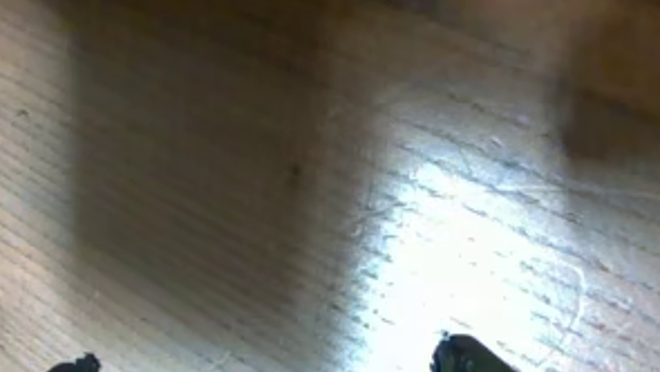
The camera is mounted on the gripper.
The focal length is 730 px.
### Determine whether point 124,249 or point 464,352 is closer to the camera.
point 464,352

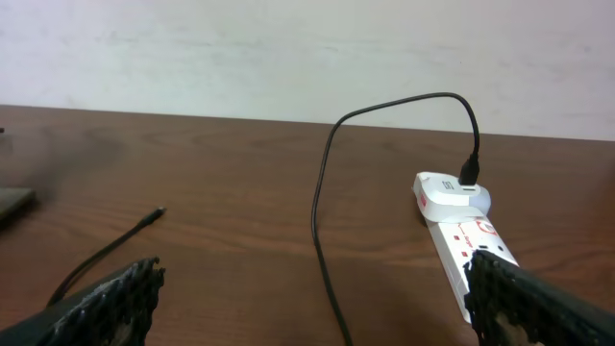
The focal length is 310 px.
### Determine whether point 339,172 or point 103,63 is closer to the camera.
point 339,172

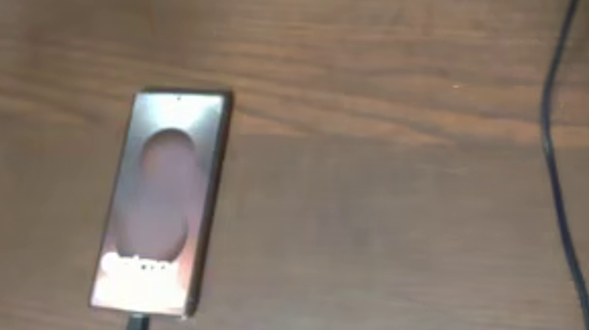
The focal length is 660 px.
### Determine whether point 398,208 or point 25,3 is closer to the camera.
point 398,208

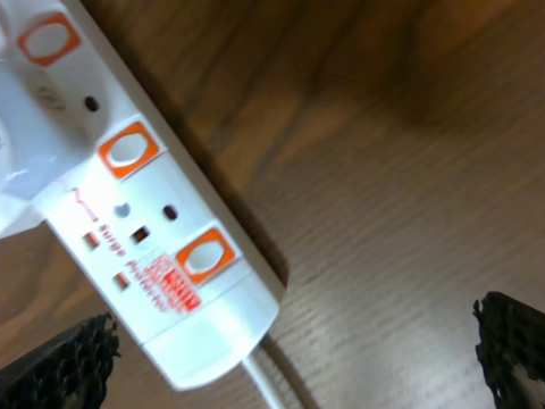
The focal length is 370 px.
### Determine whether point 489,345 or point 481,66 is closer to the camera.
point 489,345

